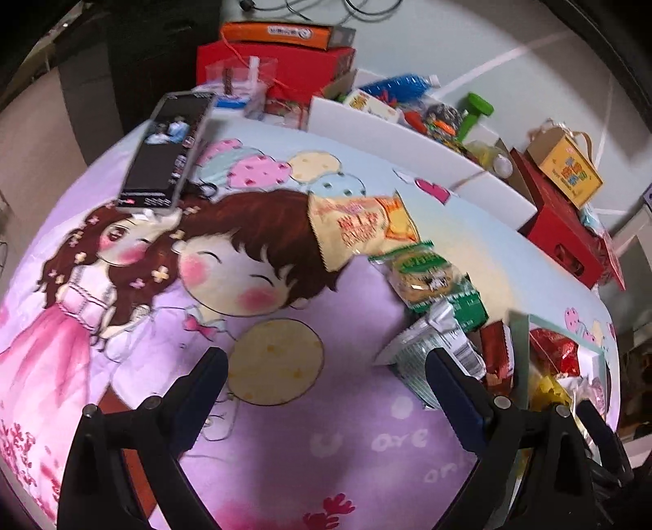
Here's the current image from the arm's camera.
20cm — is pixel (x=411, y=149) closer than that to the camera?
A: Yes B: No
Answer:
B
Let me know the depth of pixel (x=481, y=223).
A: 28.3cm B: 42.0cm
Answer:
A
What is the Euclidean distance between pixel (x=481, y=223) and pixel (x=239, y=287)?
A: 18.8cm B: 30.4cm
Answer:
B
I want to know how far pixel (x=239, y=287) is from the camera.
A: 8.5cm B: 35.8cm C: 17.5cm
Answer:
C
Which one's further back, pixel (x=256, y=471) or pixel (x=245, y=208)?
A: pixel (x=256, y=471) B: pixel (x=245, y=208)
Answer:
B
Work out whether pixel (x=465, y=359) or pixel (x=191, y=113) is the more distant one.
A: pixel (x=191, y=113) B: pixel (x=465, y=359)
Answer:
A
